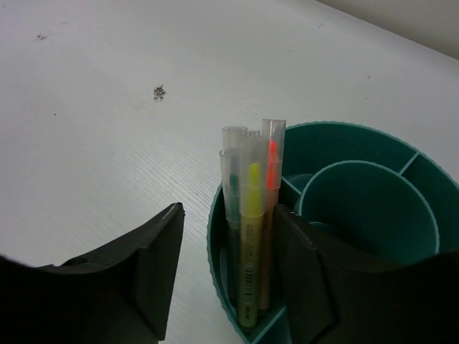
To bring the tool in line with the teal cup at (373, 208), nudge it right.
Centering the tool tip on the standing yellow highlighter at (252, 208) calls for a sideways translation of 1.2 cm right.
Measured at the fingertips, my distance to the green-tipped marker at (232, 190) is 1.4 cm.
